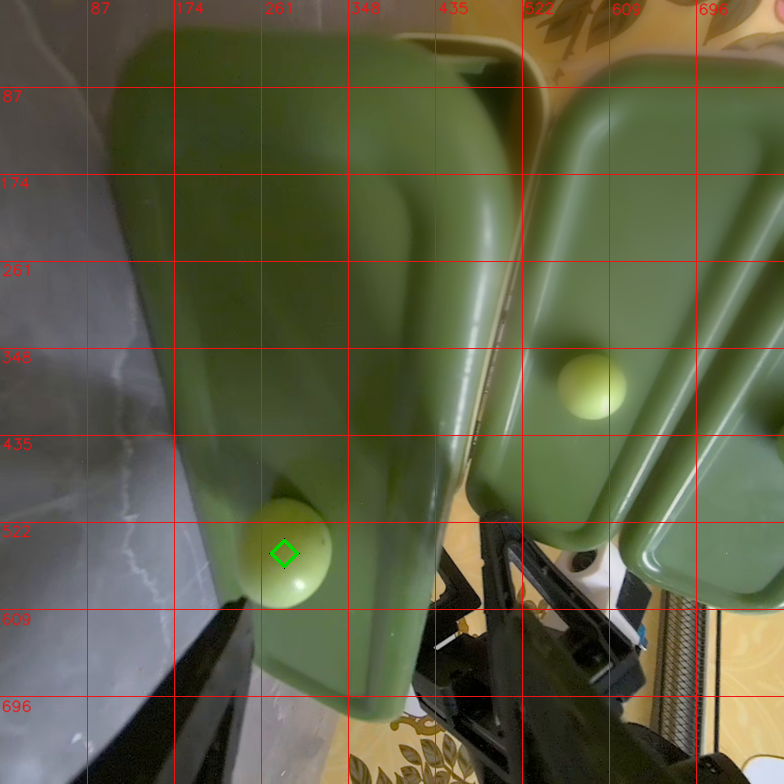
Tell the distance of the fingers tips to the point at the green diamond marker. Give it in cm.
Approximately 2.4 cm
